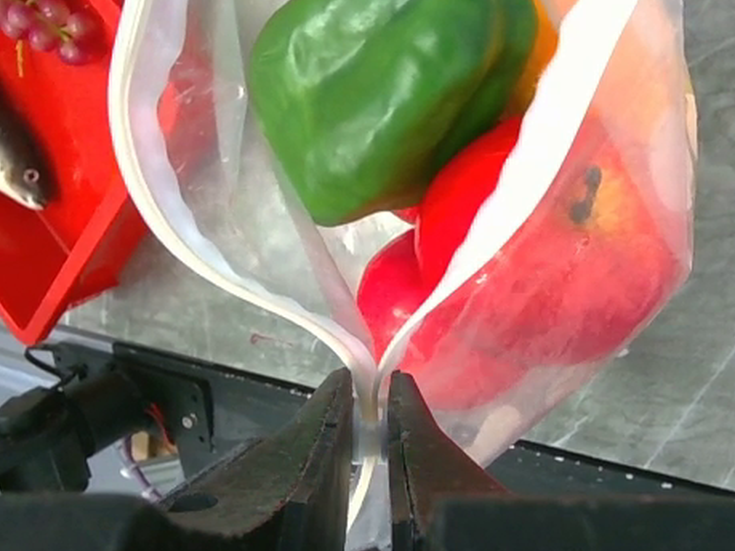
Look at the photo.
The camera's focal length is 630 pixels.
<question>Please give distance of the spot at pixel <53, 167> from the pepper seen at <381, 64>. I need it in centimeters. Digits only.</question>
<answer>45.4</answer>
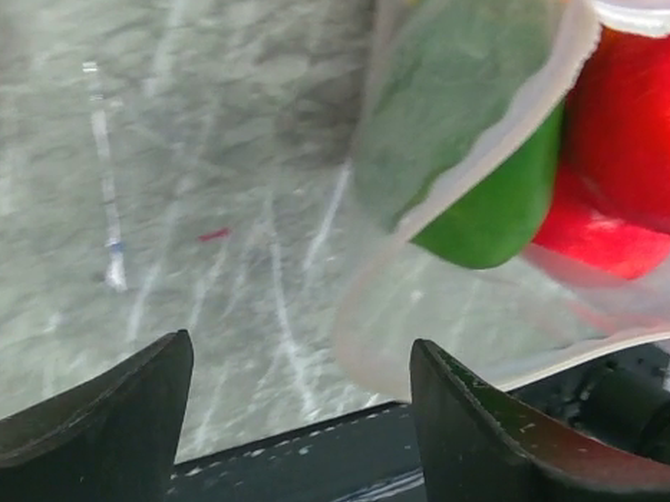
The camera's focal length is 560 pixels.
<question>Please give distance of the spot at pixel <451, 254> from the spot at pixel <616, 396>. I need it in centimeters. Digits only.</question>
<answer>31.8</answer>
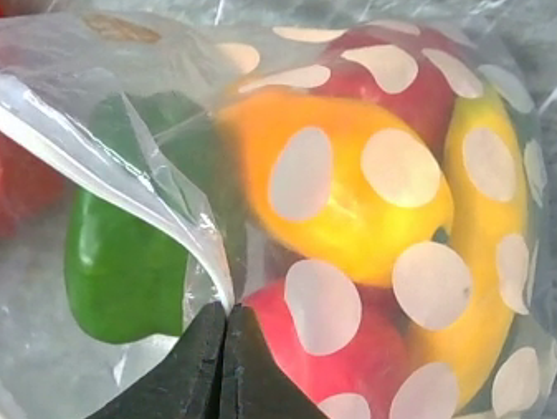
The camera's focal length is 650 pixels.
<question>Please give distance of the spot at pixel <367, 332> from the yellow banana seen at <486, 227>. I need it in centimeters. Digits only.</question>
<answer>6.8</answer>
